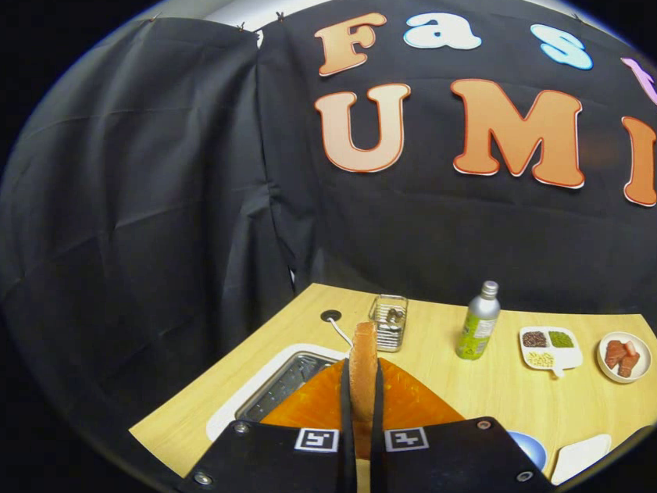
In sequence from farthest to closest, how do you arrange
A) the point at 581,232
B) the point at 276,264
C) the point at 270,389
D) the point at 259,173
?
the point at 276,264
the point at 259,173
the point at 581,232
the point at 270,389

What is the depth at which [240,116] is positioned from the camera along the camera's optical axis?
0.738m

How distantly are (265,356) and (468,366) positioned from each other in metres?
0.414

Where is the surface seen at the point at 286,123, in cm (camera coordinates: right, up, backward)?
(-16.5, 50.3, -81.1)

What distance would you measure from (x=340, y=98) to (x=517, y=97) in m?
0.513

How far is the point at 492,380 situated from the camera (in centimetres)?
33.9

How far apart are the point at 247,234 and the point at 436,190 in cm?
61.0

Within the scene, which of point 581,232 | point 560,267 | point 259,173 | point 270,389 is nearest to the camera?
point 270,389

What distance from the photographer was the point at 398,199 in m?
0.698

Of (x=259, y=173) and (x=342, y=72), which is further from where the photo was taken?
(x=259, y=173)

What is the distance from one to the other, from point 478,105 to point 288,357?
71.9 centimetres

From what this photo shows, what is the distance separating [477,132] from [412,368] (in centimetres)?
63.6

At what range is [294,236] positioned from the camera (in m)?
0.943

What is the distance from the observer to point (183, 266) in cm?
66.1

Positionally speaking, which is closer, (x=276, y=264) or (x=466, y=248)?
(x=466, y=248)

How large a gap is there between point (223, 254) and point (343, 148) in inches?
21.15

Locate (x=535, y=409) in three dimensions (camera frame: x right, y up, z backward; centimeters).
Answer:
(34.2, -32.4, -23.5)

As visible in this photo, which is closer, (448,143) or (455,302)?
(448,143)

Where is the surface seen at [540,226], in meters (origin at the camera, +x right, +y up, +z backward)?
(0.534, 0.068, -0.486)

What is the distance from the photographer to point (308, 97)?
734mm

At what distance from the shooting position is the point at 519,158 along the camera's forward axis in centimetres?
45.8

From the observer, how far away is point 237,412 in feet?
0.651

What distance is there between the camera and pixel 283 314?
63.0 centimetres
